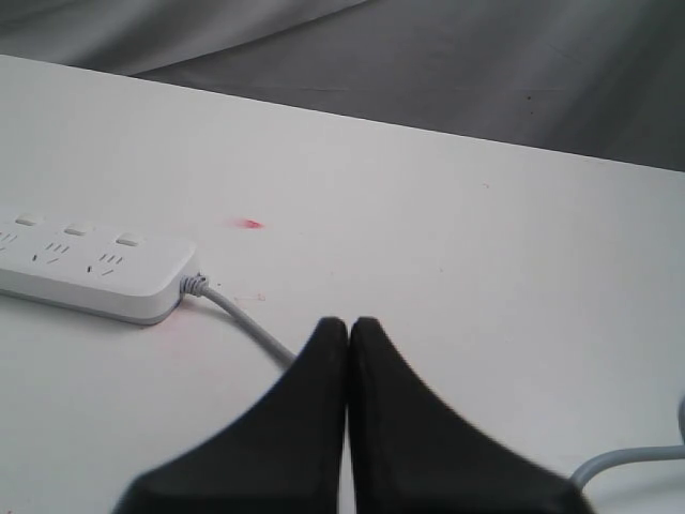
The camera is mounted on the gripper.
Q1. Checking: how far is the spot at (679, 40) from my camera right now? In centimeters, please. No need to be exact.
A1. approx. 102 cm

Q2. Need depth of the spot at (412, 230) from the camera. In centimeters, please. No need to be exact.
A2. approx. 49 cm

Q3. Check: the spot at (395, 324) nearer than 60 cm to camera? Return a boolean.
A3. true

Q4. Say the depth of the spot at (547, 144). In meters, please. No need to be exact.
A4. approx. 1.19 m

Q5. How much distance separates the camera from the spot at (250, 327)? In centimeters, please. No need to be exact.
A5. approx. 37 cm

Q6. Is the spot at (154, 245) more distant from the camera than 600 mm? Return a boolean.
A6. false

